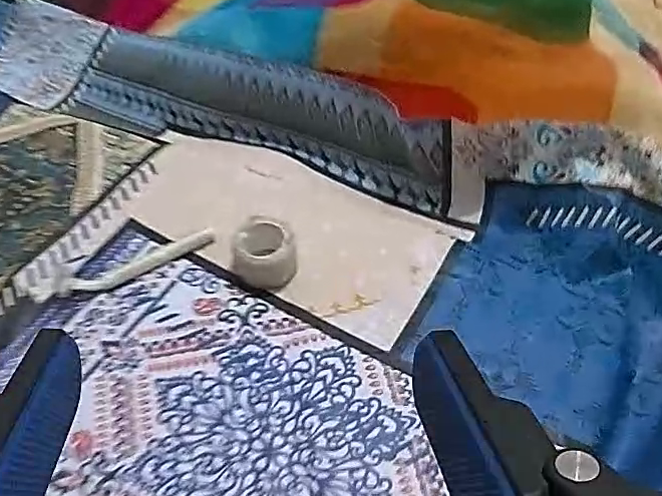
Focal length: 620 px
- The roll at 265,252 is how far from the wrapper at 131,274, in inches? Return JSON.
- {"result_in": 3.3}
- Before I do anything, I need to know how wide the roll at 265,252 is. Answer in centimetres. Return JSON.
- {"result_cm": 3.8}
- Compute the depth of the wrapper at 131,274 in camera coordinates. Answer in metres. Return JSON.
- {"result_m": 0.373}
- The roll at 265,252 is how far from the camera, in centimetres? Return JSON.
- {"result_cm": 37.8}
